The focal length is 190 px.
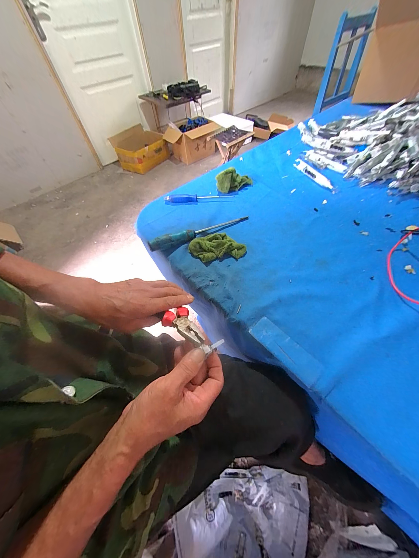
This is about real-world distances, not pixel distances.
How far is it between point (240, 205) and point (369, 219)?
12.14 inches

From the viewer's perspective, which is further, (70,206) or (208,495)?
(70,206)

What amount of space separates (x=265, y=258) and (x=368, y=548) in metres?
0.864

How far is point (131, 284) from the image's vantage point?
0.307 metres

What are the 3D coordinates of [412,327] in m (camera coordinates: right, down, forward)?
(0.325, 0.078, 0.304)

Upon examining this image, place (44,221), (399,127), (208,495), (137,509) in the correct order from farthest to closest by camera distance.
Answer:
(44,221) → (208,495) → (399,127) → (137,509)

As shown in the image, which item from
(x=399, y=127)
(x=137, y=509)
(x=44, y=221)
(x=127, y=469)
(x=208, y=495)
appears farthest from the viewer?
(x=44, y=221)

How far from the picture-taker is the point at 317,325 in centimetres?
32.2

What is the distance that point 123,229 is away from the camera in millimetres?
1463

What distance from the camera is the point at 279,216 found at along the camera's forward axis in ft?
1.571

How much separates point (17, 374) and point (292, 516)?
913mm

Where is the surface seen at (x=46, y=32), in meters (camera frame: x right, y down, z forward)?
(-1.141, -1.729, 1.331)

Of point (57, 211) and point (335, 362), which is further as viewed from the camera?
point (57, 211)

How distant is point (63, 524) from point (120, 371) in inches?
5.74

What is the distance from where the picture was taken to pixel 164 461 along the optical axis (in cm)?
29.8

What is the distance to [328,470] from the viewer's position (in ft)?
1.646

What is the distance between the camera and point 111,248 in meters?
1.348

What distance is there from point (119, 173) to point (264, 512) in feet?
8.411

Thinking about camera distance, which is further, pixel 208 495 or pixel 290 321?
pixel 208 495

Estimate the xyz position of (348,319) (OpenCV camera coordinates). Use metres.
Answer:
(0.235, 0.068, 0.322)

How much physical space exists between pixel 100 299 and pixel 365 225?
0.572 metres

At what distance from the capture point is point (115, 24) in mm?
1615

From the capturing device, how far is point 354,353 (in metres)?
0.291
